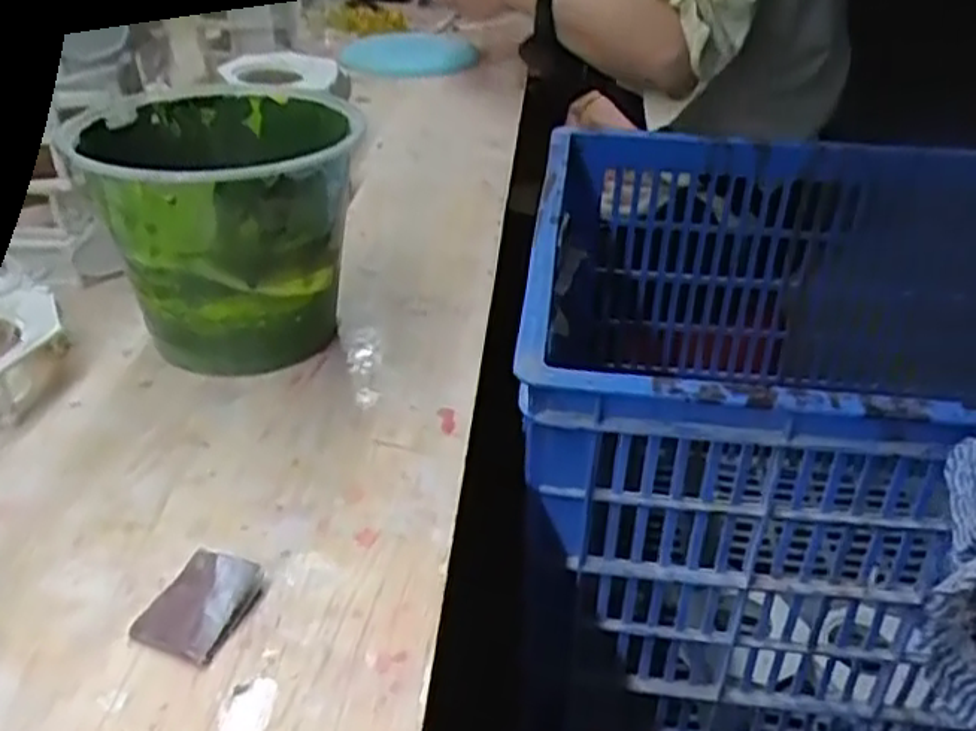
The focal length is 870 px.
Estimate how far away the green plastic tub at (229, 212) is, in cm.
54.2
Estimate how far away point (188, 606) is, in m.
0.37
